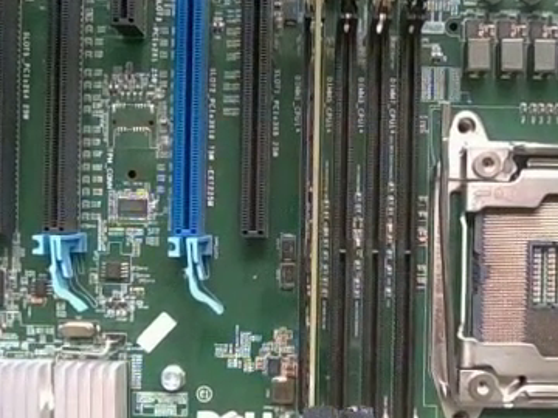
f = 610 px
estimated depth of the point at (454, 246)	19.2 centimeters.
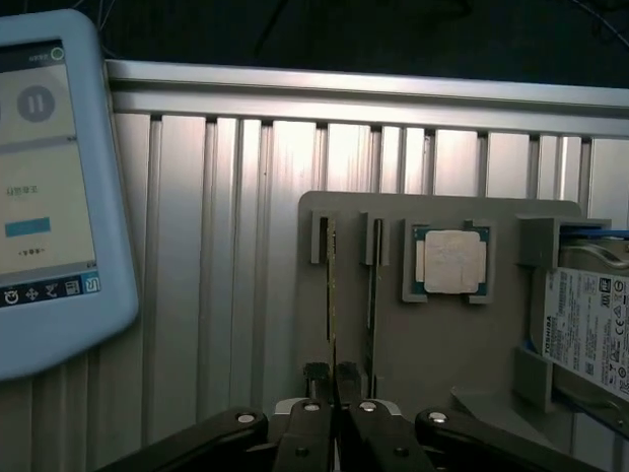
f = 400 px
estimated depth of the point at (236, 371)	28.9 centimeters.
